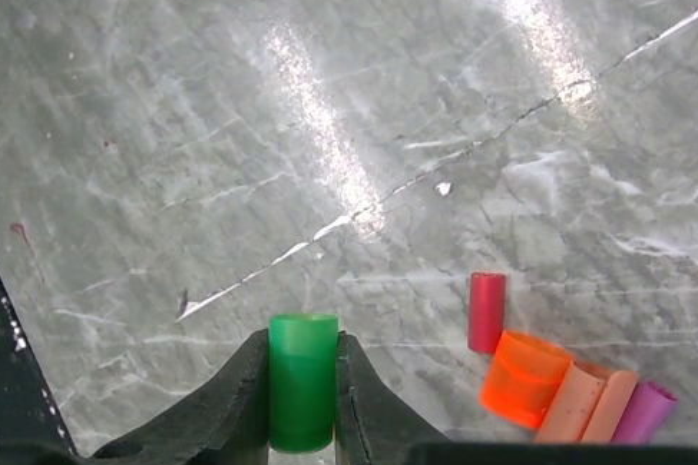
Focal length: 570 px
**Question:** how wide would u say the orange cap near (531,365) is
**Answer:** 2.5 cm

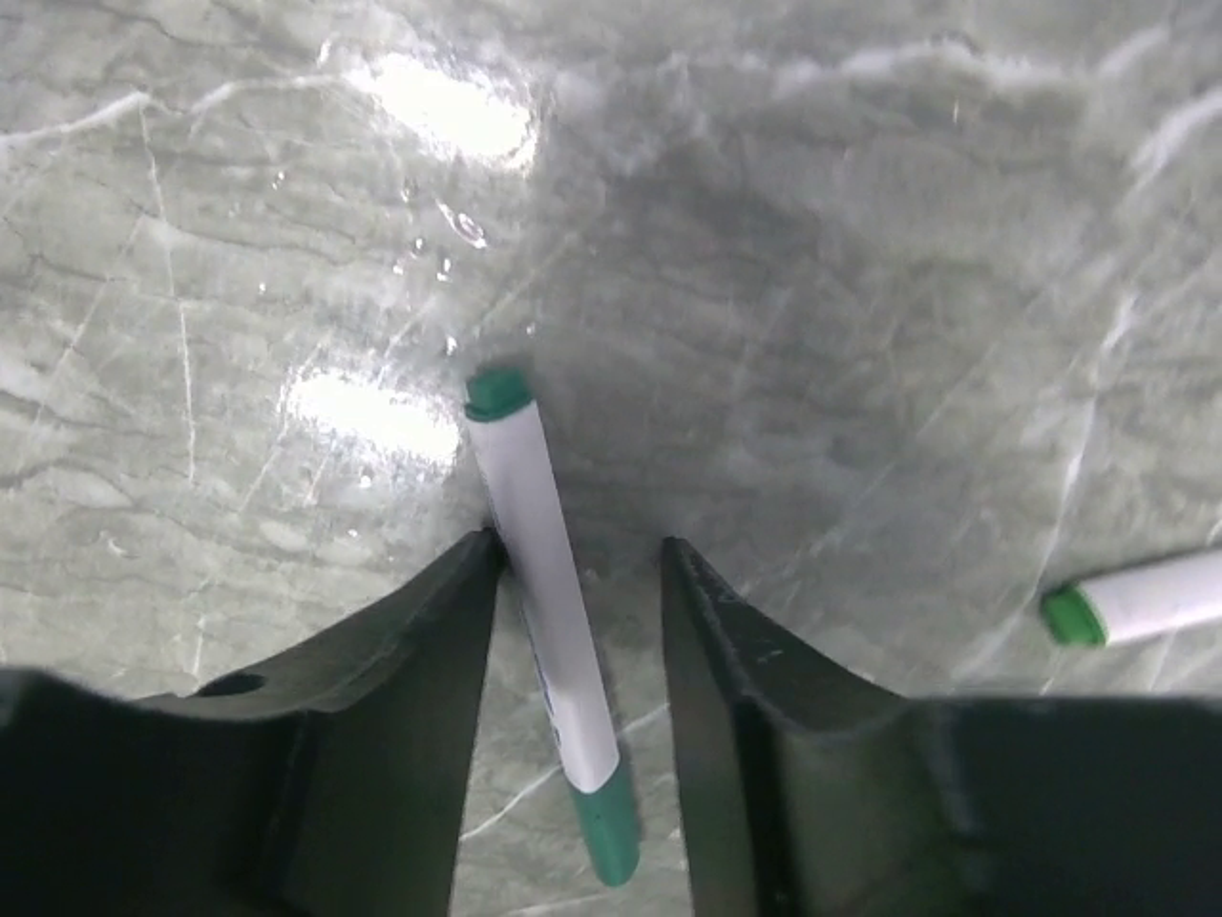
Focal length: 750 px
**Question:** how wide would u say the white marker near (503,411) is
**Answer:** 1.2 cm

